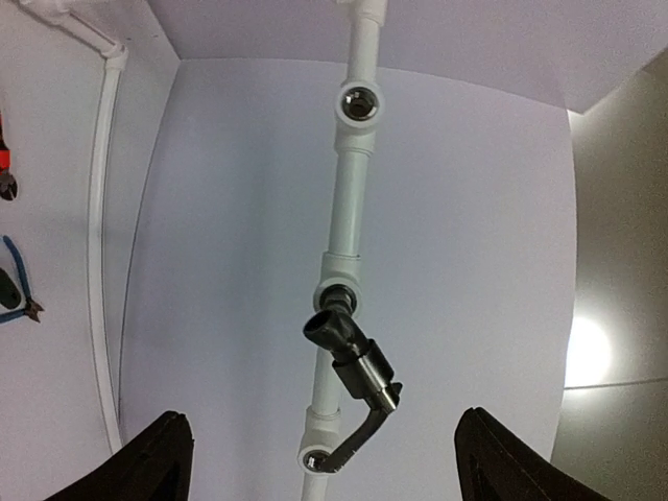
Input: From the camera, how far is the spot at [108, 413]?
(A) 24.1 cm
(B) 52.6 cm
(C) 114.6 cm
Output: (B)
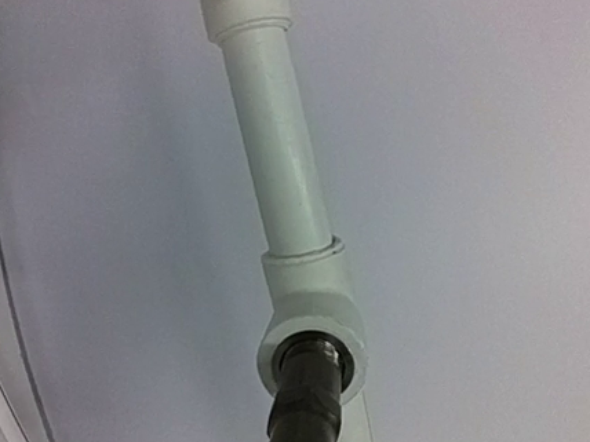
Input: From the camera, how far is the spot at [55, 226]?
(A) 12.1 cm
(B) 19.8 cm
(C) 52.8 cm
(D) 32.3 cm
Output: (C)
